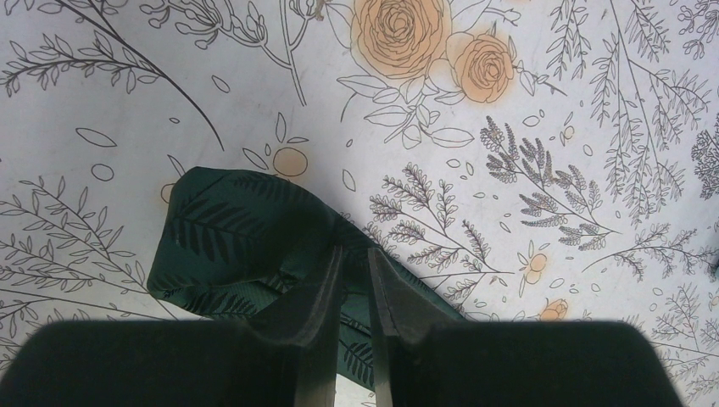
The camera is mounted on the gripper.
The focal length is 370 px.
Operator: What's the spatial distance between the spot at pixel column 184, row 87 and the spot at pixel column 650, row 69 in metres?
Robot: 0.208 m
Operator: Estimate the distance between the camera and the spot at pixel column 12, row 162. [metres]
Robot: 0.111 m
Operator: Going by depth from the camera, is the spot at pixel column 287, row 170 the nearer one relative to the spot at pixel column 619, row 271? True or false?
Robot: true
